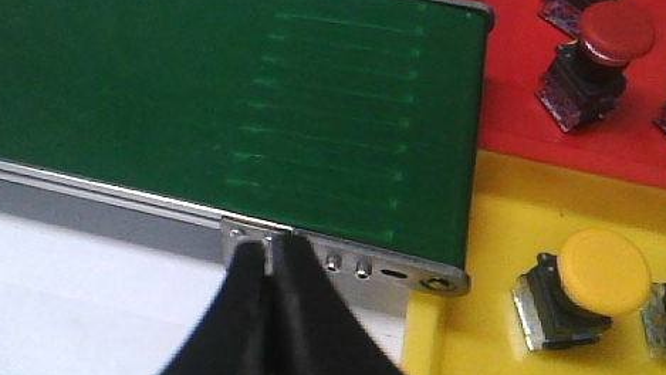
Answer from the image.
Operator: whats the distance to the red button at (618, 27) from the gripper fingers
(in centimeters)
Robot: 31.1 cm, roughly.
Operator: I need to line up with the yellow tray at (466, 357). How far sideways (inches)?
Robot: It's 3.7 in right.
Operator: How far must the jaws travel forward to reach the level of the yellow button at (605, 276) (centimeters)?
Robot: About 15.2 cm.
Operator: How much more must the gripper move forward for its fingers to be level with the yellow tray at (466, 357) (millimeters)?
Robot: That'd be 185 mm.
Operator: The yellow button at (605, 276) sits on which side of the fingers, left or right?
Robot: Right!
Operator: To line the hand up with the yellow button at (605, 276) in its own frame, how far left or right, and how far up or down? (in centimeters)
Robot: It's 13.6 cm right and 9.9 cm down.
